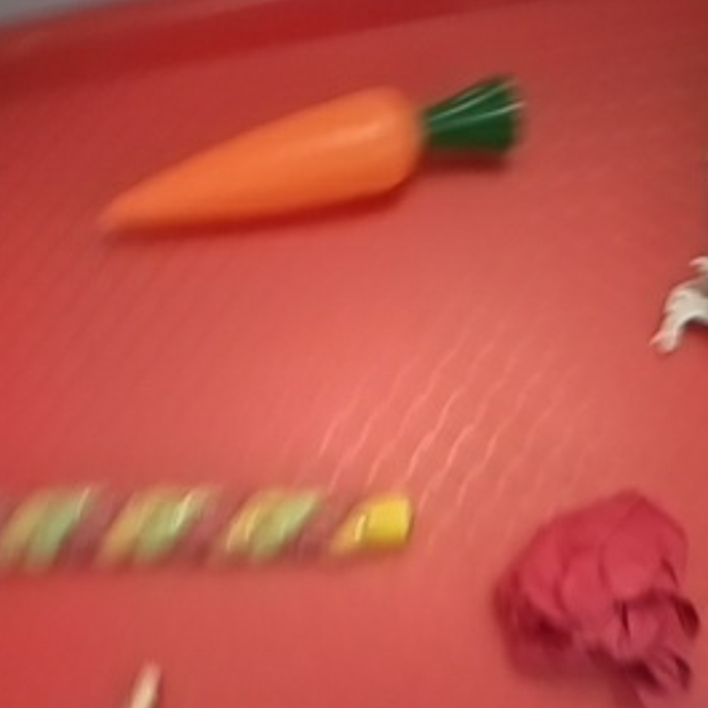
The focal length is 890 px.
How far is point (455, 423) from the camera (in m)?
0.26
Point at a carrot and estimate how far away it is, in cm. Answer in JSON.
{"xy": [340, 150], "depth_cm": 25.9}
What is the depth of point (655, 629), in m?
0.21
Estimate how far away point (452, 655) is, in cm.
24.2
